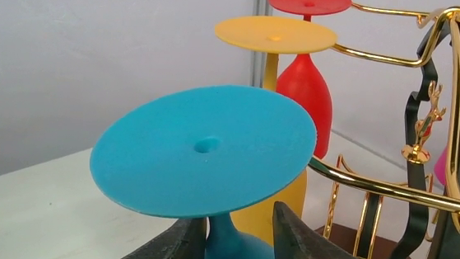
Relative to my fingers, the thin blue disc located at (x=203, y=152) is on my left.
